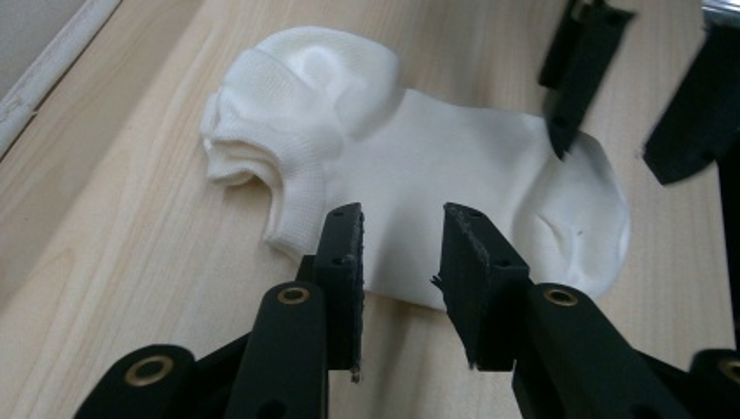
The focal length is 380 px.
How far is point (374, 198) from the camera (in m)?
0.14
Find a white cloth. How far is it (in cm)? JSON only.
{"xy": [315, 126], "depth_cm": 14.8}
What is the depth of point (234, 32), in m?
0.17
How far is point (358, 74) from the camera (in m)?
0.16
